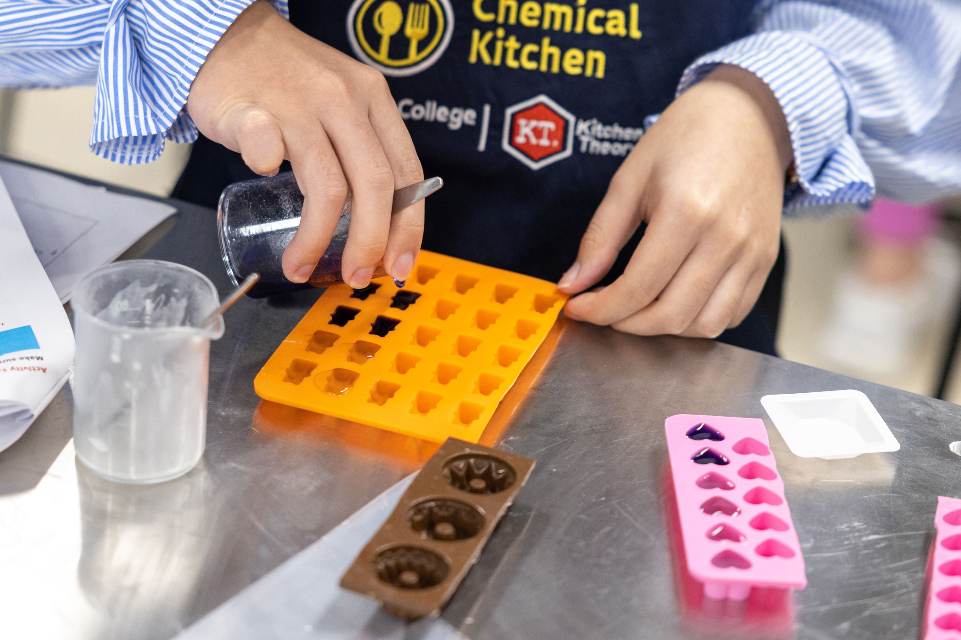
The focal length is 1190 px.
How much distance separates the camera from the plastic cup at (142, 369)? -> About 46.6 cm from the camera.
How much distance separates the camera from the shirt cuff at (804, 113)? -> About 67.6 cm from the camera.
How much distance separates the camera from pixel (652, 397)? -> About 58.4 cm from the camera.
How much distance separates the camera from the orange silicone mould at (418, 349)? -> About 58.0 cm from the camera.
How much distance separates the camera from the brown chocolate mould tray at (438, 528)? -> About 47.5 cm from the camera.
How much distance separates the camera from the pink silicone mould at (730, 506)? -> About 50.6 cm from the camera.
